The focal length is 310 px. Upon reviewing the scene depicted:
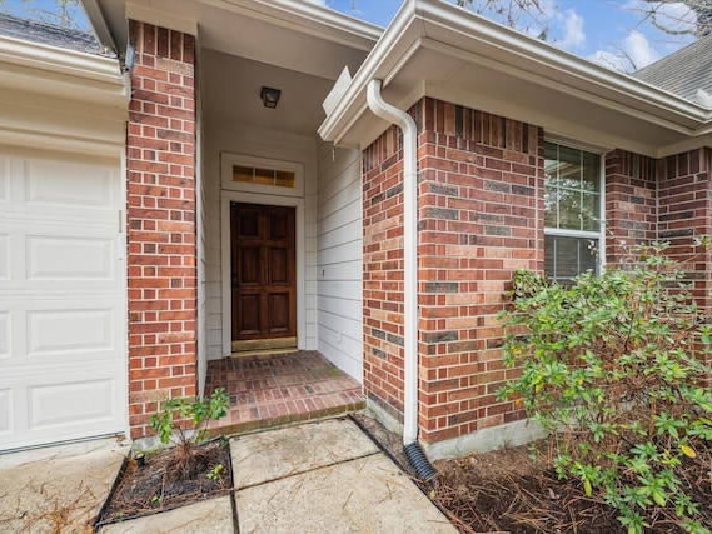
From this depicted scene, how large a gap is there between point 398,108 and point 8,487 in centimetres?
315

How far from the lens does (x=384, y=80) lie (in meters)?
1.91

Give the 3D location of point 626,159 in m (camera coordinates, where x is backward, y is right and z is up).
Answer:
(-2.80, 2.34, 0.93)

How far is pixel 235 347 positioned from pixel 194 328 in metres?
1.93

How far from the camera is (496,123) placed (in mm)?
2203

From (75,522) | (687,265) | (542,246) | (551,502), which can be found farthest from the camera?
(687,265)

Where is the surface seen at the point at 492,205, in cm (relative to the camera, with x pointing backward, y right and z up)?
(-218, 93, 42)

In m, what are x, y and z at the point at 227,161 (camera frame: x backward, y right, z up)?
(-3.71, -1.57, 1.27)

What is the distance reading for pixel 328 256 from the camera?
3742 mm

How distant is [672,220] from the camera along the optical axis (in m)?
2.93

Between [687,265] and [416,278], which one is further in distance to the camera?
[687,265]

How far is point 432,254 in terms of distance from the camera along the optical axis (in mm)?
1968

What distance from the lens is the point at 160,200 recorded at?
197cm

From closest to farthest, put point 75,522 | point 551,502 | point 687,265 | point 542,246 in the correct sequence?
point 75,522, point 551,502, point 542,246, point 687,265

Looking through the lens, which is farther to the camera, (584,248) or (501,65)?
(584,248)

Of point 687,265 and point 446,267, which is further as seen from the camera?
point 687,265

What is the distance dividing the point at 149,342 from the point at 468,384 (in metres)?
2.08

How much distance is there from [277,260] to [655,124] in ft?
12.8

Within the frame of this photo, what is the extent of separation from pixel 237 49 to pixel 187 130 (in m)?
0.73

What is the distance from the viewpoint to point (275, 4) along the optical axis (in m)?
1.88

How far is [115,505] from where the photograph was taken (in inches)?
60.1

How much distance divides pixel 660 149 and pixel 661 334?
2.43 metres

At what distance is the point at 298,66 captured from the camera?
2392 mm
